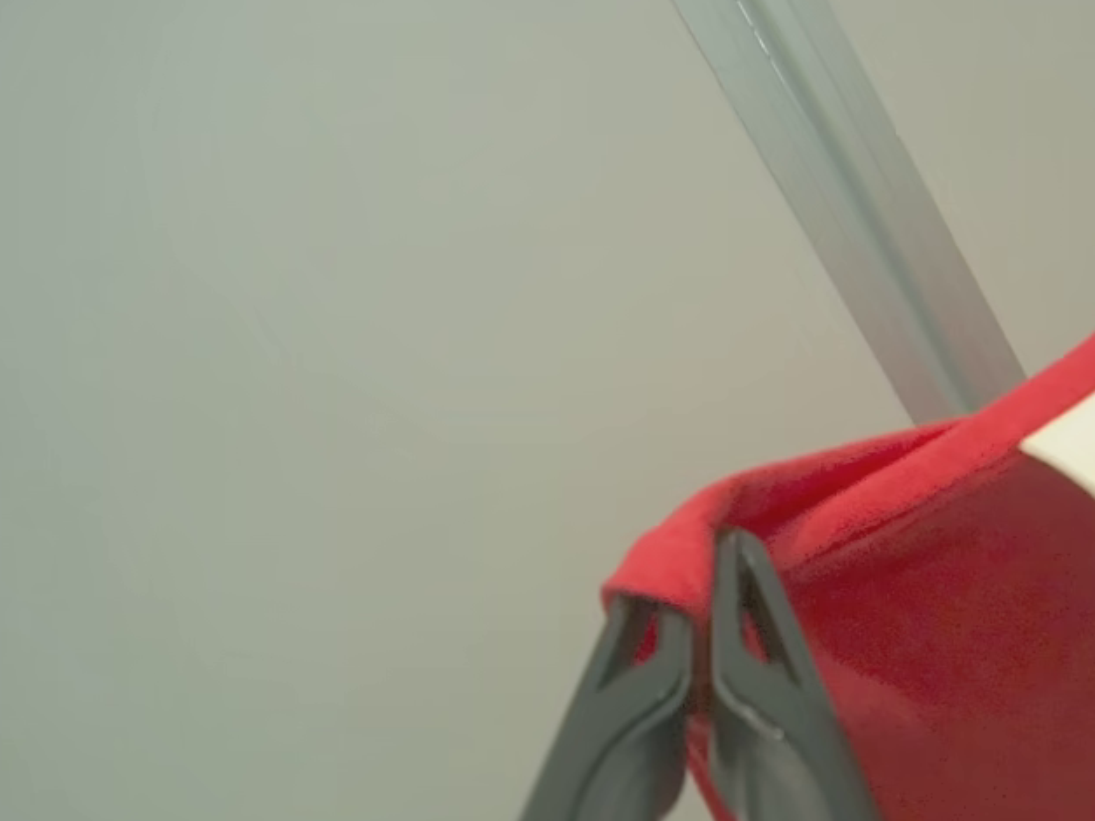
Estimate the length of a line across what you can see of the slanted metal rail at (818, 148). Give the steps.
Real size ≈ 5.8 cm
Edge pixels: (772, 175), (886, 110)
Size in the image = √((886 - 772)² + (175 - 110)²) = 131 px
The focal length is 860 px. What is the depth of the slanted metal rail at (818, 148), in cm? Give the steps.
Distance = focal length × real size / size in the image = 860 × 5.8 / 131 = 38.1 cm
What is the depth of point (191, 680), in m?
0.339
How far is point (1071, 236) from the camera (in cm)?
40.2
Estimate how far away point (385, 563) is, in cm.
35.5
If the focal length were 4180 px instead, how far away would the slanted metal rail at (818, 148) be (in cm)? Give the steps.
Distance = focal length × real size / size in the image = 4180 × 5.8 / 131 = 185.1 cm
